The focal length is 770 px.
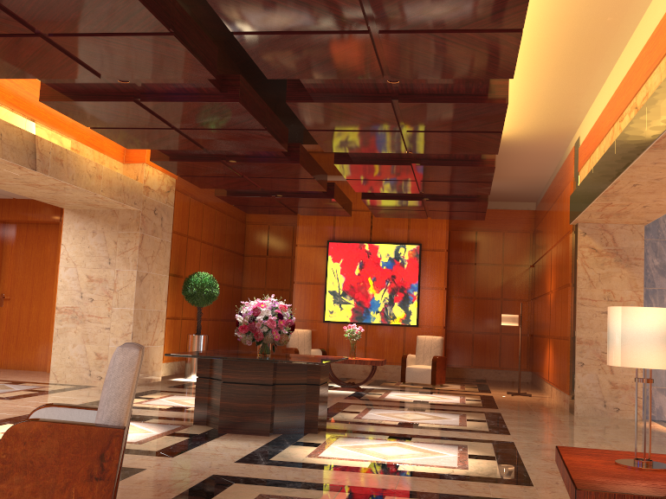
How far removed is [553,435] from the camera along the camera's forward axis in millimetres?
8536

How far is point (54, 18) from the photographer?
574cm

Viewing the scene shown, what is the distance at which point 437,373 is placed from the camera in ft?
48.3

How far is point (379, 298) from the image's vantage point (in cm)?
1600

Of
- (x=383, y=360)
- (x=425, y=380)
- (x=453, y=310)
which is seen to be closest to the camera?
(x=383, y=360)

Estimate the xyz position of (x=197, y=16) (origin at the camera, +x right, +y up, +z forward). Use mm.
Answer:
(-1385, 2374, 7837)

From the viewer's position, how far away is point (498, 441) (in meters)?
7.86

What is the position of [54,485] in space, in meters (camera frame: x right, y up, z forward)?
(-1.32, -1.12, 3.65)

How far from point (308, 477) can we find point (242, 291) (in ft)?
44.0

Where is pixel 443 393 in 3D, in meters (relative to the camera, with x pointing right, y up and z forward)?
(1.95, -2.52, 13.46)

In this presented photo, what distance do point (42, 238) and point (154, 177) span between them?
3064 mm

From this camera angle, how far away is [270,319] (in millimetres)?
8003

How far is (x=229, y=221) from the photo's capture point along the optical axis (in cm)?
1763

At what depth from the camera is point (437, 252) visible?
52.4 feet

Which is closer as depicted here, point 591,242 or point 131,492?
point 131,492

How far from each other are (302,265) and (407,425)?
26.2ft

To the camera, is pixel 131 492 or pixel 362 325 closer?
pixel 131 492

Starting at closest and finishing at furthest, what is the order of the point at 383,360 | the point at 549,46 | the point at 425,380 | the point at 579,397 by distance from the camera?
the point at 549,46
the point at 579,397
the point at 383,360
the point at 425,380

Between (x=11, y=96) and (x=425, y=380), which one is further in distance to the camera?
(x=425, y=380)

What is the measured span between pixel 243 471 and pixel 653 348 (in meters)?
3.30

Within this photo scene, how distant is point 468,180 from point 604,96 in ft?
7.92

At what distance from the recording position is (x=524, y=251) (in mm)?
17809

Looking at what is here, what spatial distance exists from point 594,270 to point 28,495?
29.3 ft
